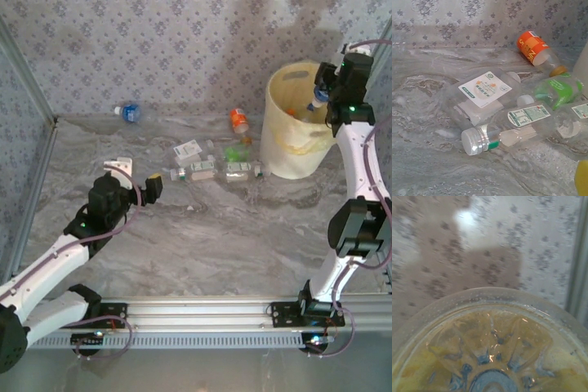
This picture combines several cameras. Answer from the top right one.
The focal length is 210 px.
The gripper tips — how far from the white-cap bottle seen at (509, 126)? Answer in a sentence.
The gap from the gripper tips to the white-cap bottle seen at (509, 126) is around 24.1 centimetres.
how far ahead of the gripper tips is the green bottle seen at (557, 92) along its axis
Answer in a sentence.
For the fingertips to be even with the green bottle seen at (557, 92), the arm must advance 29.8 centimetres.
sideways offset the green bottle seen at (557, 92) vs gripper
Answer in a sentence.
The arm's lateral step to align the jaws with the green bottle seen at (557, 92) is 16.6 centimetres to the right.
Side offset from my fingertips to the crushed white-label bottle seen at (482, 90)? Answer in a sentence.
The left/right displacement of the crushed white-label bottle seen at (482, 90) relative to the tool tip is 2.0 centimetres to the right.
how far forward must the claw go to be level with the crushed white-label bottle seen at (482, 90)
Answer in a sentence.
For the fingertips to be even with the crushed white-label bottle seen at (482, 90), the arm must advance 27.7 centimetres.
